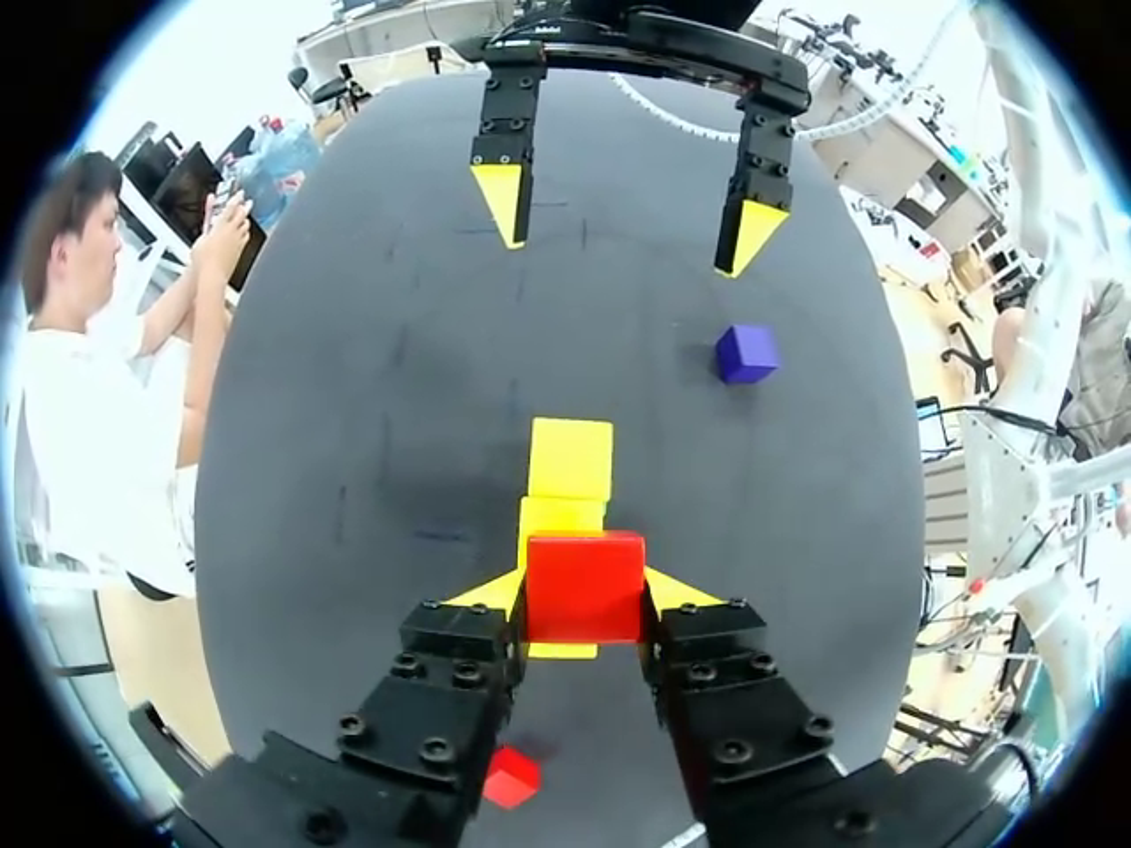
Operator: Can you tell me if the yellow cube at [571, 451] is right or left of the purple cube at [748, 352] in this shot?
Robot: Left
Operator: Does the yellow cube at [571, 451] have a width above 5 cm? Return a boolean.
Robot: False
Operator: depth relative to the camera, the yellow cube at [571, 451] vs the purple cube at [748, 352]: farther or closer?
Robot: Closer
